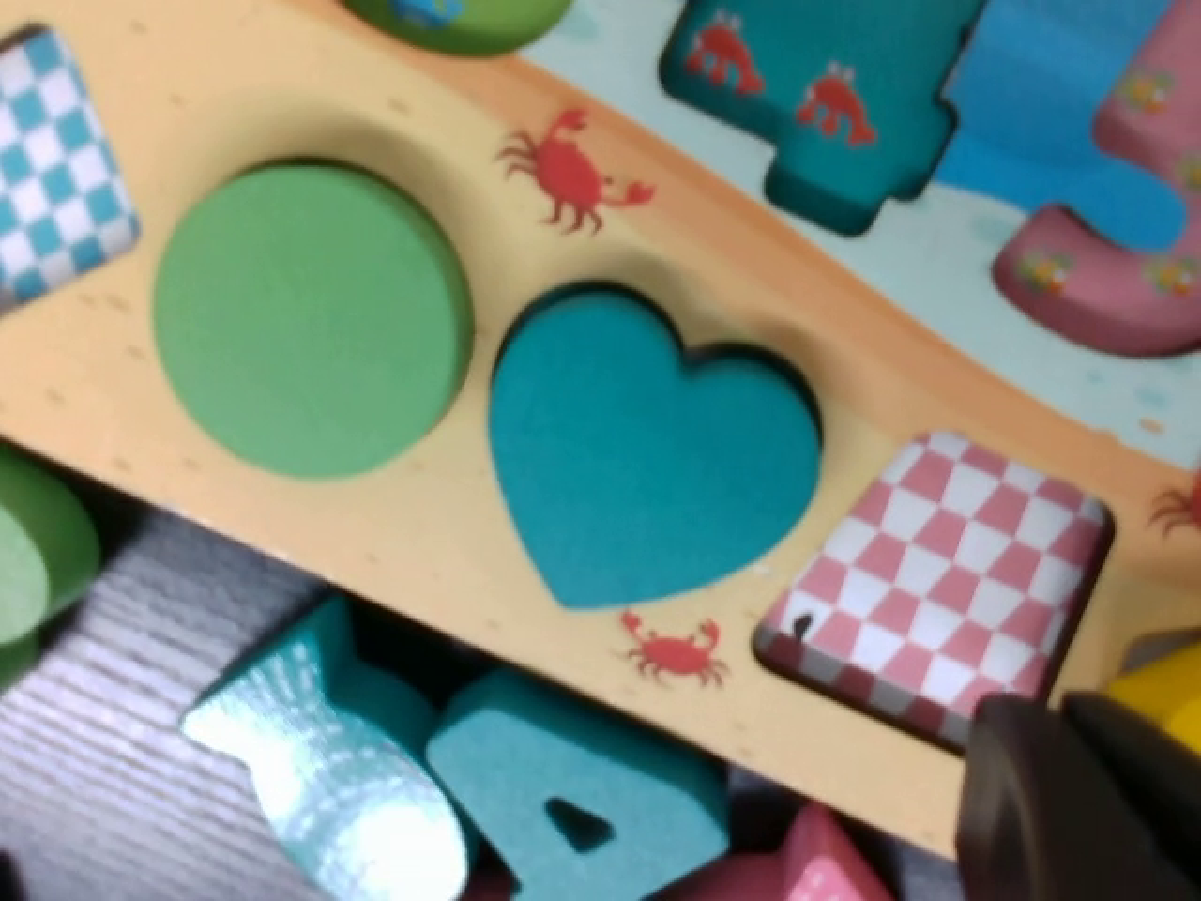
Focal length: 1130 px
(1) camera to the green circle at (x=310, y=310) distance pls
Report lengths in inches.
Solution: 4.8
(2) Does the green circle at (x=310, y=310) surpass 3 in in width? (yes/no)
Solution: No
